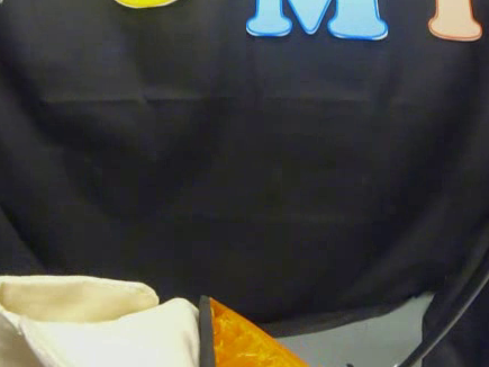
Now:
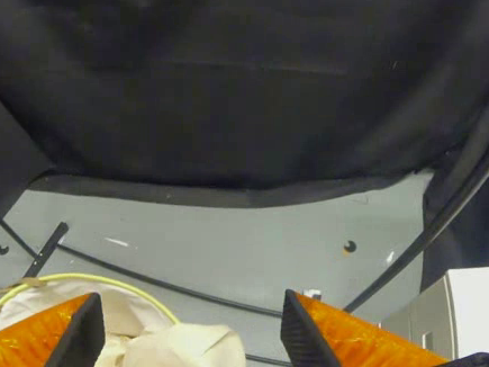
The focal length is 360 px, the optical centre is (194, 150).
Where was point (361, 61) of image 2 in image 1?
[359, 205]
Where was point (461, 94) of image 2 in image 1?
[458, 222]
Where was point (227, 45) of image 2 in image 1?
[233, 196]
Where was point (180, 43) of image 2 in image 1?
[188, 192]
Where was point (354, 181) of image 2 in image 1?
[357, 312]
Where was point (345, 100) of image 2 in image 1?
[345, 242]
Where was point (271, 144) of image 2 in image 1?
[274, 284]
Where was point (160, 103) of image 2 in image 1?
[168, 245]
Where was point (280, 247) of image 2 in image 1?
out of view
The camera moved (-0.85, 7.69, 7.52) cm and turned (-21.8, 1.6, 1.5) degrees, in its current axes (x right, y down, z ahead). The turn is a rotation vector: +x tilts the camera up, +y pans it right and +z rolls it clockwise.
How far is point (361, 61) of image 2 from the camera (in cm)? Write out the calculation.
Match in image 1: (359, 205)
Lens distortion: too large to triangulate
Depth by eye: about 89.7 cm
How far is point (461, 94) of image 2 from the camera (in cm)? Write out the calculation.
Match in image 1: (458, 222)
Lens distortion: too large to triangulate
Depth by eye: about 88.1 cm
